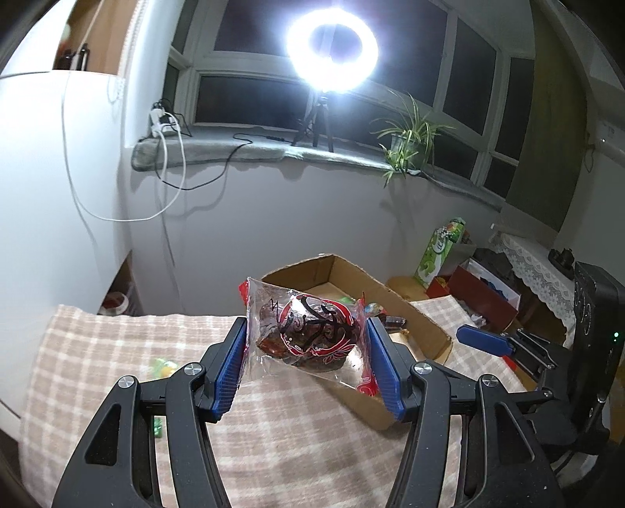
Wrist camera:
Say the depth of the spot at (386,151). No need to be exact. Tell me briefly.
About 605 millimetres from the camera.

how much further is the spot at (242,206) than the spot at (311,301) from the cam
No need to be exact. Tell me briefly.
Around 542 millimetres deeper.

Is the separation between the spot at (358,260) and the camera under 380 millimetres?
Nope

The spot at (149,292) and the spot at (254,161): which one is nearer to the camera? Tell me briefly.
That would be the spot at (254,161).

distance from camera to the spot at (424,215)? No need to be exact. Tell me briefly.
819 millimetres from the camera.

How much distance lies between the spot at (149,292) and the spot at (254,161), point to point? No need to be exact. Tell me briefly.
Around 571 millimetres.

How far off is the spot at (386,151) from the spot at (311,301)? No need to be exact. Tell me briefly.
Straight line: 639 millimetres.

